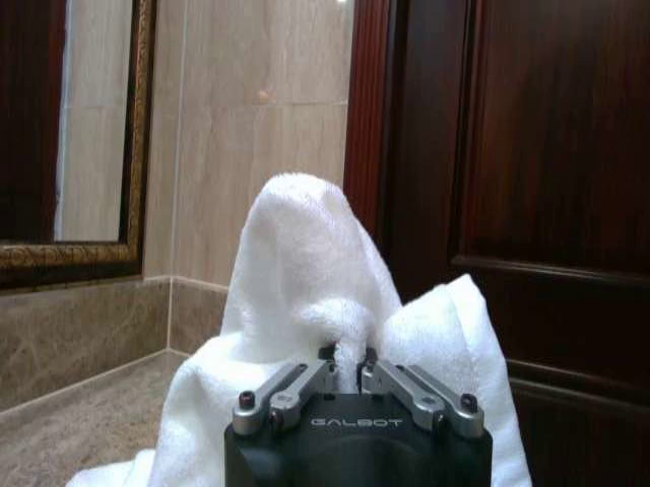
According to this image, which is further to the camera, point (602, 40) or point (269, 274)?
point (602, 40)

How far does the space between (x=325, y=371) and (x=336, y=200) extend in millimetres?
95

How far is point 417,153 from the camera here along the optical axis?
0.665 metres

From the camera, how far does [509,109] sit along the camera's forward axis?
2.026ft

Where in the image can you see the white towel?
[305,275]

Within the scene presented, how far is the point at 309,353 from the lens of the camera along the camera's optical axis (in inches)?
8.20

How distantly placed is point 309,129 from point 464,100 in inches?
11.95

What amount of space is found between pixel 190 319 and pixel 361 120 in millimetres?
462

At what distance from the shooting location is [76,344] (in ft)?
1.764

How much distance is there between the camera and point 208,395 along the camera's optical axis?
0.213 meters

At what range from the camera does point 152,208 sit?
692 millimetres

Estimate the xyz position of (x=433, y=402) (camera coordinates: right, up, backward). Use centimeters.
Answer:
(4.2, -4.6, -13.3)

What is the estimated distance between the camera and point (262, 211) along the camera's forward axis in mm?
226

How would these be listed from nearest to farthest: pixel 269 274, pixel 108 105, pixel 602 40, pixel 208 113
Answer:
1. pixel 269 274
2. pixel 602 40
3. pixel 208 113
4. pixel 108 105

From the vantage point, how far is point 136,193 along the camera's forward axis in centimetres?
61.5

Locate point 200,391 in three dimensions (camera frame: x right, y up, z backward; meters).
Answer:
(-0.083, -0.070, -0.217)

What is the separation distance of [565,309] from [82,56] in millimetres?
1143

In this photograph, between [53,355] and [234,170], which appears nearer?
[53,355]
